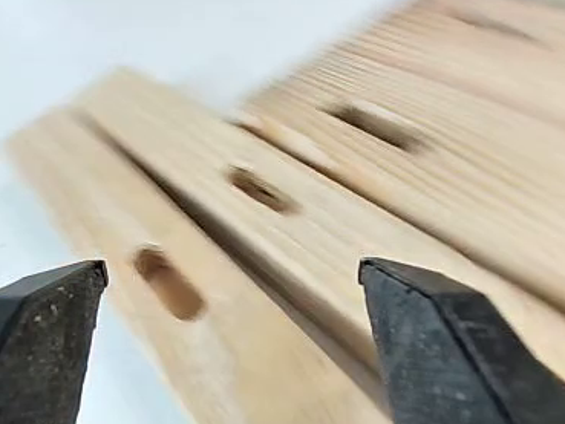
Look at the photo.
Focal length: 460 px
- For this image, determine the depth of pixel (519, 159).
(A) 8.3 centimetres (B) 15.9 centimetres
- B
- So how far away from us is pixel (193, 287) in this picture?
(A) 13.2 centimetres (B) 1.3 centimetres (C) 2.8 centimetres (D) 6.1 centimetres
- A
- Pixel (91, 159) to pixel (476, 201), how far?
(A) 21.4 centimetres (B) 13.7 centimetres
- B
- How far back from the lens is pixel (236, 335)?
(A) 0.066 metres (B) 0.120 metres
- B
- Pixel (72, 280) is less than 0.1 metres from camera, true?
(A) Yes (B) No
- A
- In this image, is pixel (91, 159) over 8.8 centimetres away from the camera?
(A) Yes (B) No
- A
